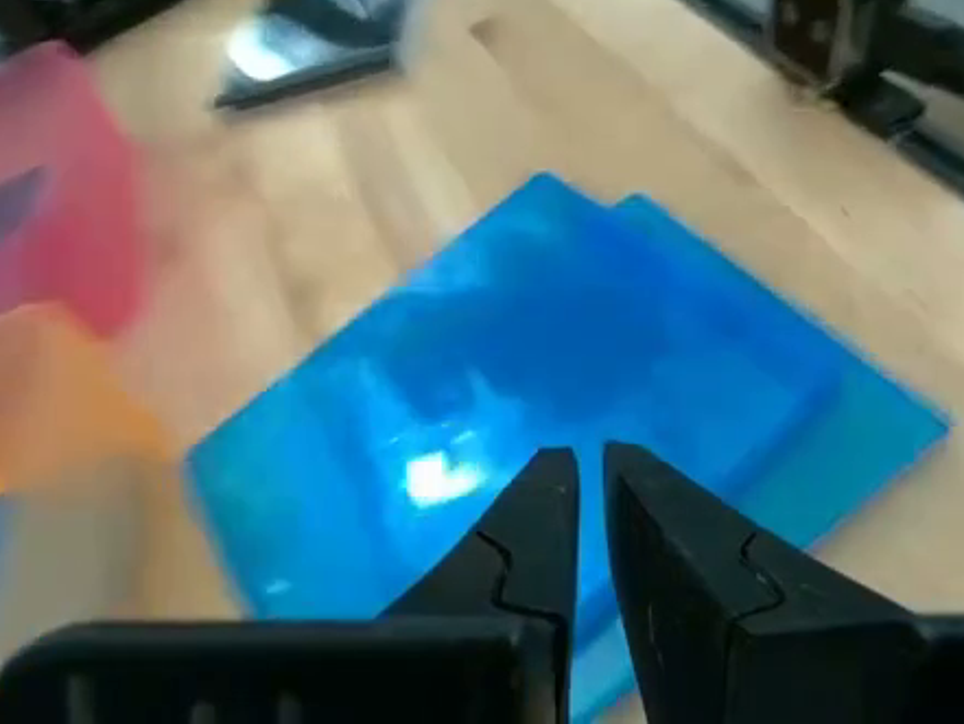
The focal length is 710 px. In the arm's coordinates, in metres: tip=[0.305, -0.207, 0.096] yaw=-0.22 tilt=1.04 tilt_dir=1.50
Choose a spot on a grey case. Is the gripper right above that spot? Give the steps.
Grey case: at (328, 25)
Where the gripper would land: (656, 646)
Error right in the image ≈ -0.154 m
Error up in the image ≈ 0.369 m
Image right, in the arm's axes = (cos(yaw), sin(yaw)) = (cos(-0.22), sin(-0.22)) = (0.976, -0.218)
Image up, in the arm's axes = (-sin(yaw), cos(yaw)) = (0.218, 0.976)
Move = error right × image right + error up × image up = -0.154 × (0.976, -0.218) + 0.369 × (0.218, 0.976) = (-0.070, 0.394) m
Goal = tip + move = (0.305, -0.207) + (-0.070, 0.394) = (0.235, 0.187) m
Distance to move = √((-0.070)² + 0.394²) = 0.400 m
Lined up (within 0.02 m)? 0.400 ≥ 0.02, so no
